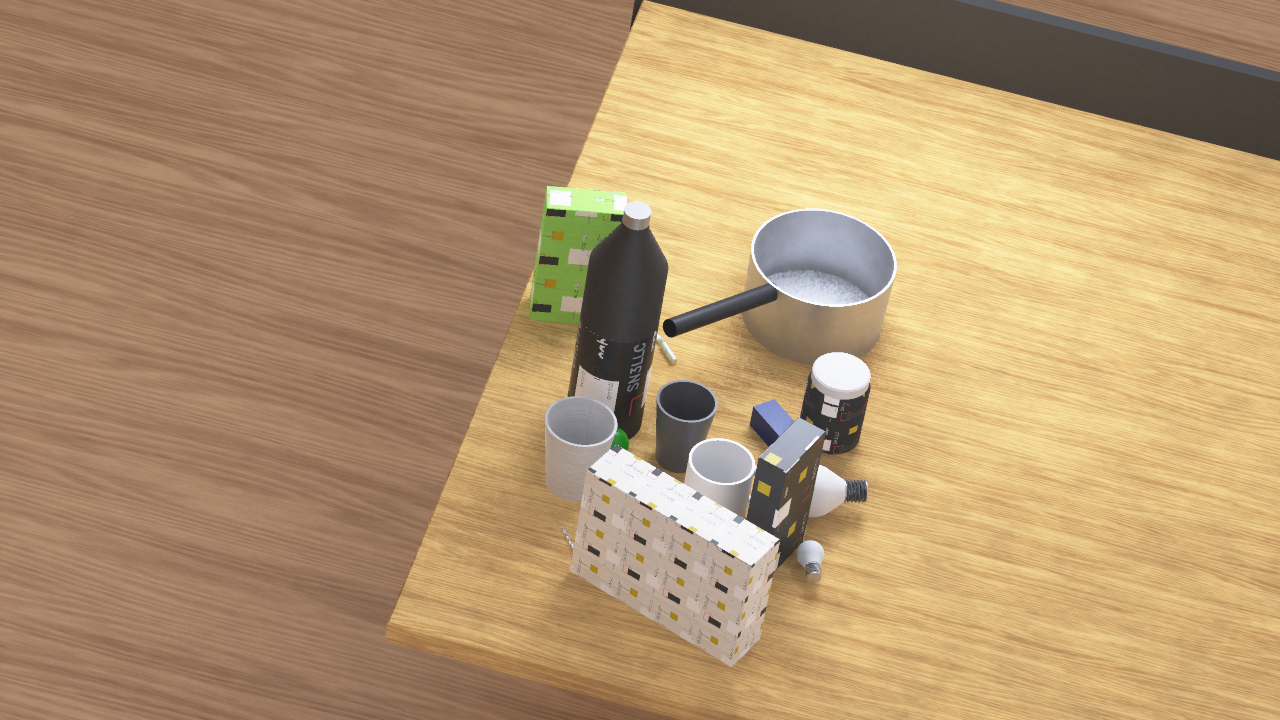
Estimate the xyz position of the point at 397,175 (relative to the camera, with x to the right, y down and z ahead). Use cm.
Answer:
(-35.9, -27.3, 688.1)

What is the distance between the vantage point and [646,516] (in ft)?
16.25

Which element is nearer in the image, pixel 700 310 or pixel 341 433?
pixel 700 310

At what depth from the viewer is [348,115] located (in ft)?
22.86

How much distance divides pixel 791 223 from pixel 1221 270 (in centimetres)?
54.7

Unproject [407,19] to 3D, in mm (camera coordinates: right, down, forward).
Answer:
(-358, -524, 7155)

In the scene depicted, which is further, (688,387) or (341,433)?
(341,433)

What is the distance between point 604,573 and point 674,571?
0.338ft

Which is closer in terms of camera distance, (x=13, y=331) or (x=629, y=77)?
(x=629, y=77)

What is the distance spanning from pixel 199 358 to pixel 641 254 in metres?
1.60

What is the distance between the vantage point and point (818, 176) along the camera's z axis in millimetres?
5624

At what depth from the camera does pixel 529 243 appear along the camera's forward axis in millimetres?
6806

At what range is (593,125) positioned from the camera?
5.64m

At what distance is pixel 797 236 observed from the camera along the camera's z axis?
17.880ft

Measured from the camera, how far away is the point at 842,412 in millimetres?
5213

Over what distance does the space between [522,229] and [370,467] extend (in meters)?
0.57

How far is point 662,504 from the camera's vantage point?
16.229 feet
